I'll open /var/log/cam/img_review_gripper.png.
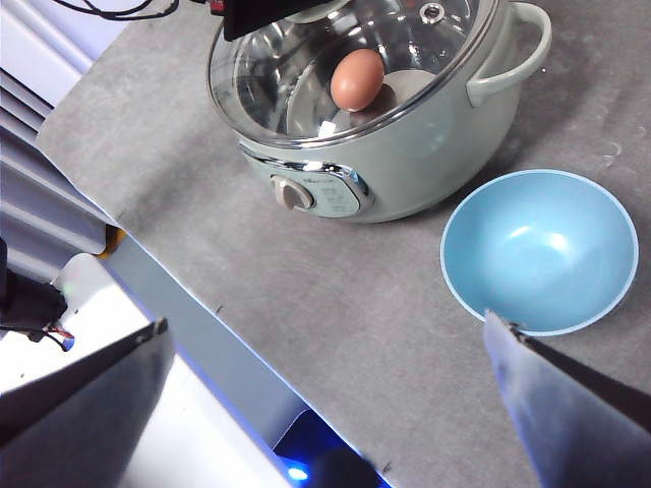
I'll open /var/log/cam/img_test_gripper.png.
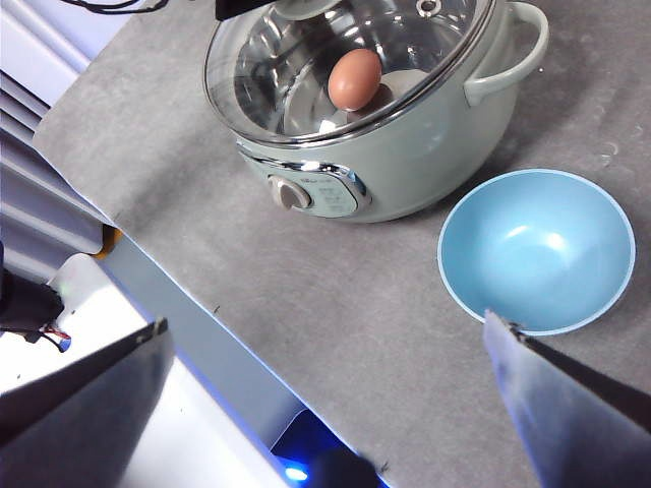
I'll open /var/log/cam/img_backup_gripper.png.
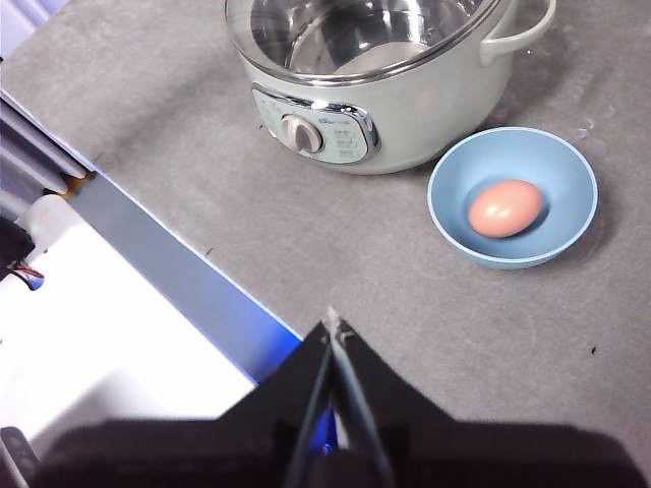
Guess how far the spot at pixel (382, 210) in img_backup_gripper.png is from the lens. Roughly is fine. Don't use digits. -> four hundred thirty millimetres
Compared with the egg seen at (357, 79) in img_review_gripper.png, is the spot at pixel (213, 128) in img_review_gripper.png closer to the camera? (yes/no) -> no
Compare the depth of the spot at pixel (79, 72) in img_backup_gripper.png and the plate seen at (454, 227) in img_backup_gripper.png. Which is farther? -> the spot at pixel (79, 72) in img_backup_gripper.png
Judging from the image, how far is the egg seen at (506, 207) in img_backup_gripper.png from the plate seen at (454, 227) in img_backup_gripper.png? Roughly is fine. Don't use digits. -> forty-four millimetres
